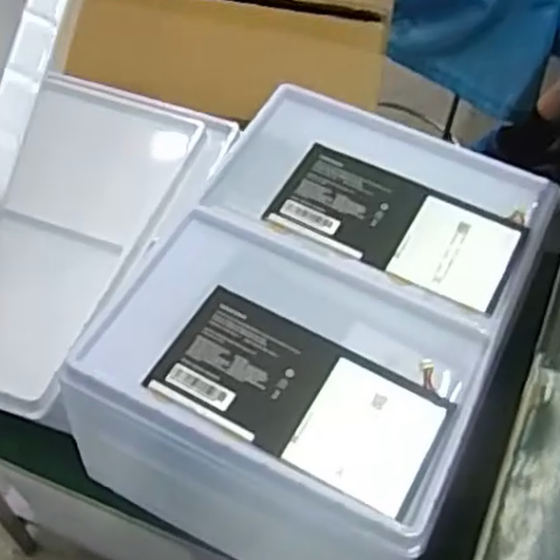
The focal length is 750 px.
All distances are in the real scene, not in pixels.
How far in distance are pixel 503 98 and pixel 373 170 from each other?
562mm

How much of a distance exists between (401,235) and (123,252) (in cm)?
22.2

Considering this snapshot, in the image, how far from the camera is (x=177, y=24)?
0.87 meters

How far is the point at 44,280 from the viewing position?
0.61 meters

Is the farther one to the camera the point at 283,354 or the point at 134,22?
the point at 134,22

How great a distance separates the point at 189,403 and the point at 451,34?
76.7cm

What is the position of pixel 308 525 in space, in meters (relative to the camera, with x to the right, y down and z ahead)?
(0.018, 0.148, 0.442)

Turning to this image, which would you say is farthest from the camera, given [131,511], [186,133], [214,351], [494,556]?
[186,133]

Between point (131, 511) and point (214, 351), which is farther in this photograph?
point (131, 511)

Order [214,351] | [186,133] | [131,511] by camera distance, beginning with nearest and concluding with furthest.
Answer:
[214,351], [131,511], [186,133]

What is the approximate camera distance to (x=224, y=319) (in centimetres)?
49.1

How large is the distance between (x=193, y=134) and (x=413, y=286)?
278 millimetres

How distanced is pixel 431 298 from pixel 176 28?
0.51 meters

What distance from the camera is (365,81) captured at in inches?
33.49

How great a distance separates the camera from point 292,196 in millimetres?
570

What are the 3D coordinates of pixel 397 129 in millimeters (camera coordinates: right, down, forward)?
(93, -119, 629)

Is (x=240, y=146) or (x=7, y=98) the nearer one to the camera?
(x=7, y=98)

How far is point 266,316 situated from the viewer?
0.50 metres

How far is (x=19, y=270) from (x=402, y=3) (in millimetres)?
638

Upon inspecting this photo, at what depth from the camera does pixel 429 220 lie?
1.864ft

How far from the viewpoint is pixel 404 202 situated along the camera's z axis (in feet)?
1.89

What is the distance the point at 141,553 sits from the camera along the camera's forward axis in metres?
0.91

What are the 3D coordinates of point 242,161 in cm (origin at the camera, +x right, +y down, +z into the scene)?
(-3.0, -9.1, 59.9)
